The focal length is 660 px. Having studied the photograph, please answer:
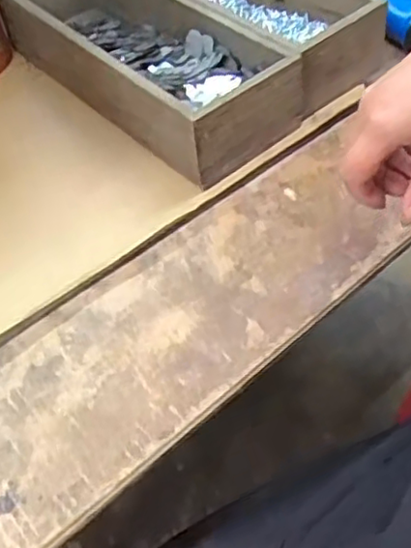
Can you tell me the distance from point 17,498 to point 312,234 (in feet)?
0.791

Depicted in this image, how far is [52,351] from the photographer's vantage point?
409 millimetres

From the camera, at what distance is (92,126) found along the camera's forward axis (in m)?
0.530

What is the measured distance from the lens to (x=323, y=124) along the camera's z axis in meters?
0.510

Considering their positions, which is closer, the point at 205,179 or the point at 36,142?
the point at 205,179

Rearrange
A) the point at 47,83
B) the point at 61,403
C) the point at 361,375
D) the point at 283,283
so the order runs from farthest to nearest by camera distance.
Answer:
the point at 361,375 > the point at 47,83 > the point at 283,283 > the point at 61,403

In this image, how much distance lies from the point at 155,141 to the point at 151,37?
0.141m

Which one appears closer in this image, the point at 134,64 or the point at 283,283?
the point at 283,283

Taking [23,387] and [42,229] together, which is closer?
[23,387]

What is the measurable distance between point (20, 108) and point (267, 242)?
25.6 centimetres

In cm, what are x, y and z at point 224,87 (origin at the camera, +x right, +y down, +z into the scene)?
(1.4, -14.0, 48.6)

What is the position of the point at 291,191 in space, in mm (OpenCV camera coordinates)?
(63, -60, 476)

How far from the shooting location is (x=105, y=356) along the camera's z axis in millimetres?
401

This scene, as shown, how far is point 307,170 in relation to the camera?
0.493 metres

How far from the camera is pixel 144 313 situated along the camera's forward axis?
16.44 inches

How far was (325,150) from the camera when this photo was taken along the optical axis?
0.505 meters

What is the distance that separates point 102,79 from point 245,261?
7.50 inches

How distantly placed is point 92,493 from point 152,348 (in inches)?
3.48

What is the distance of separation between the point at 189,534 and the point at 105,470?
0.822ft

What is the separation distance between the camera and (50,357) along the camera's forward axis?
407 millimetres

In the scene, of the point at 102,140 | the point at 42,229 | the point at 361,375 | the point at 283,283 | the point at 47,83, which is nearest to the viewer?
the point at 283,283

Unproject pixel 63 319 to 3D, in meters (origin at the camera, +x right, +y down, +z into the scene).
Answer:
(-0.089, 0.028, 0.425)

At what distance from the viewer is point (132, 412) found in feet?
1.233
